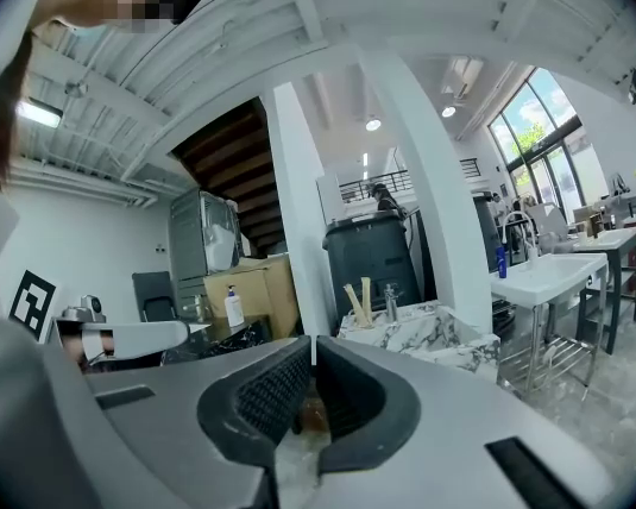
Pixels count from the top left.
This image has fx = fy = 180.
(1) Of the spot at pixel <383, 239> and the spot at pixel <181, 183>, which lies nearer to the camera?
Solution: the spot at pixel <383, 239>
(2) Find the depth of the spot at pixel <260, 334>.
Solution: around 2.9 ft
(3) Find the distance between the spot at pixel <184, 148> and the camera.
Solution: around 5.6 ft
(4) How far does the camera sit from the spot at pixel <344, 320>?
Solution: around 2.7 ft
(5) What distance separates the spot at pixel <344, 320> from the spot at pixel <260, 334>?
Solution: around 1.5 ft
(6) What's the 3D distance the spot at pixel <184, 148> to the spot at pixel <164, 138>?
Solution: around 1.3 ft
(7) From where this photo was taken, how far away is the spot at pixel <334, 188>?
Solution: around 7.4 ft
